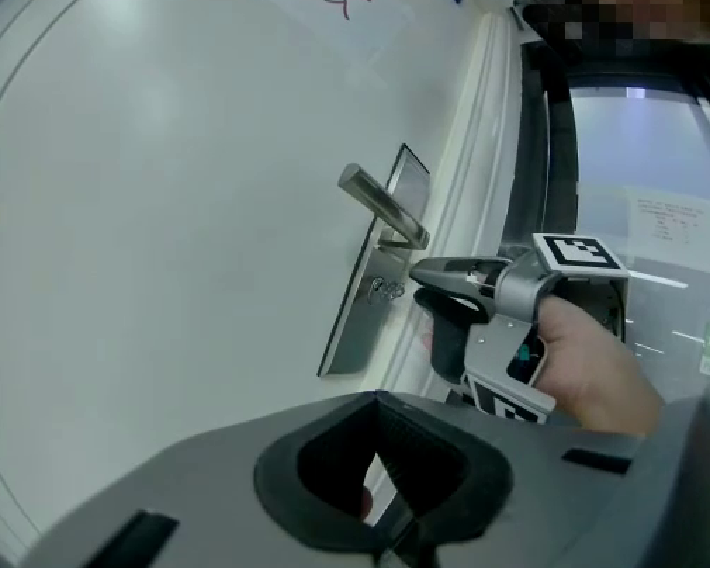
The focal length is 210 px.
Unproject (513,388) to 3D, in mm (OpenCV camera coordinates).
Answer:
(91, 60, 95)

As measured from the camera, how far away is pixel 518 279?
0.124 m

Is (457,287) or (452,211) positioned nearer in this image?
(457,287)

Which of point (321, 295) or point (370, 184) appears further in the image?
point (321, 295)

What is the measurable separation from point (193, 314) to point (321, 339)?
138 millimetres

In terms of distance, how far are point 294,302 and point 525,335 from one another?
204 millimetres

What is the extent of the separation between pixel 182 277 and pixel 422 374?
0.335 m

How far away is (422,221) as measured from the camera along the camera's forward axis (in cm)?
30.2

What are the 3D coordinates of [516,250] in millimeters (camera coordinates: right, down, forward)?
(420, -90, 466)

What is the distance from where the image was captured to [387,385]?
28.9 centimetres

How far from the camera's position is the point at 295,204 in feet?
0.654

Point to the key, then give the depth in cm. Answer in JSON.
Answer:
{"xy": [385, 288], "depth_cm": 27.8}

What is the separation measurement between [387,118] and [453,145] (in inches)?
5.84

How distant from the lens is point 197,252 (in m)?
0.156

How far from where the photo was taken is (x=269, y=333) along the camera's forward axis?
206 millimetres

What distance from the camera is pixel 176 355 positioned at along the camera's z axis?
6.06 inches

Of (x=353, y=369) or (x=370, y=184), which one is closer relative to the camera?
(x=370, y=184)

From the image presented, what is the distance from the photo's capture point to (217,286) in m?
0.170
